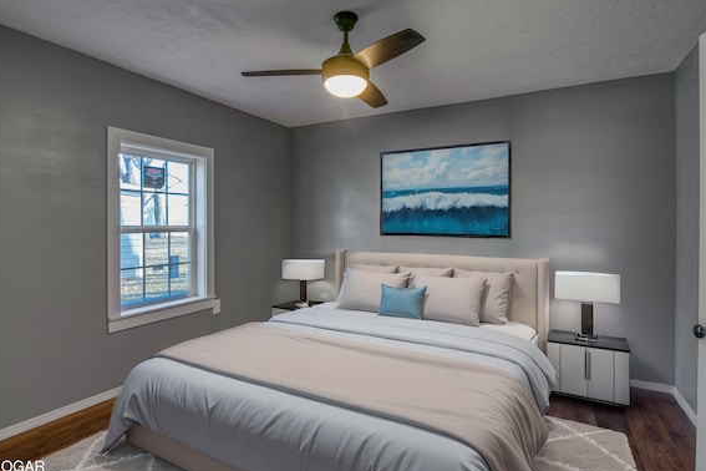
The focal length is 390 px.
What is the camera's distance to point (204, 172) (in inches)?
152

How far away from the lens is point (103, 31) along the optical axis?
2.51 meters

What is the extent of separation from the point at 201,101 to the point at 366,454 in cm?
348

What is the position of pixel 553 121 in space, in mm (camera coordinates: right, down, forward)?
(1819, -1036, 3558)

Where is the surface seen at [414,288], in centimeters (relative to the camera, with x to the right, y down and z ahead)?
(52, 45, 339)

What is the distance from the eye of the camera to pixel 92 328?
2993 millimetres

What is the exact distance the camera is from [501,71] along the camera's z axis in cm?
316

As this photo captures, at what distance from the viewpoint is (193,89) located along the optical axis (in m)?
3.58

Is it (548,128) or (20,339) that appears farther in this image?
(548,128)

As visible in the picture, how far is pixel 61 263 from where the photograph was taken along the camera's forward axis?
9.17 ft

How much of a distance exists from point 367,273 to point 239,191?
5.61 ft

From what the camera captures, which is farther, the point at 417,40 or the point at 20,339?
the point at 20,339

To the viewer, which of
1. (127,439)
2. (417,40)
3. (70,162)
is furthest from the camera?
(70,162)

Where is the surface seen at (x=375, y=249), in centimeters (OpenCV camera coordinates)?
(25, 16, 447)

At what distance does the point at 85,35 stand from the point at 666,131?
4.38m

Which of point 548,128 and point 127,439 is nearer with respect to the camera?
point 127,439

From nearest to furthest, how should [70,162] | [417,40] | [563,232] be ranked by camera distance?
1. [417,40]
2. [70,162]
3. [563,232]

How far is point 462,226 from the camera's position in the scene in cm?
395

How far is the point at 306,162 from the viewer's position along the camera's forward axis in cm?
491

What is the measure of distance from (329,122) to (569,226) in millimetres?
2824

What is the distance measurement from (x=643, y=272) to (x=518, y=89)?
1878 mm

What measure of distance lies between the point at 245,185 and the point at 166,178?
0.90 metres

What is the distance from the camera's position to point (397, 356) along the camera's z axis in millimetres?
2282
